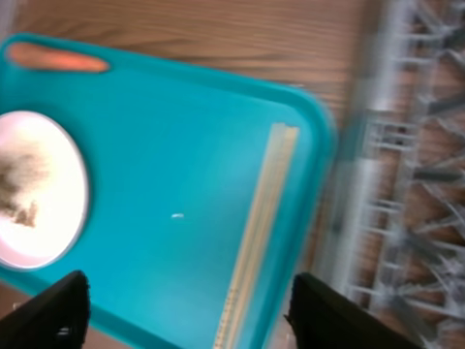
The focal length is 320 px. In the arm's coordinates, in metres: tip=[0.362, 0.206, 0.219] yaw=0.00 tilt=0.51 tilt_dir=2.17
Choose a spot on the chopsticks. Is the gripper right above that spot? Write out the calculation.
Chopsticks: at (261, 233)
Spot straight below the gripper: (258, 205)
Error right in the picture: about 0.003 m
Error up in the picture: about -0.027 m
Picture right, in the arm's axes = (cos(yaw), sin(yaw)) = (cos(0.00), sin(0.00)) = (1.000, 0.000)
Picture up, in the arm's axes = (-sin(yaw), cos(yaw)) = (0.000, 1.000)
Move = error right * picture right + error up * picture up = 0.003 * (1.000, 0.000) + (-0.027) * (0.000, 1.000) = (0.003, -0.027) m
New position = tip + move = (0.362, 0.206) + (0.003, -0.027) = (0.365, 0.179) m
Length of the move = sqrt(0.003^2 + (-0.027)^2) = 0.027 m
Lined up (within 0.02 m)? 0.027 >= 0.02, so no
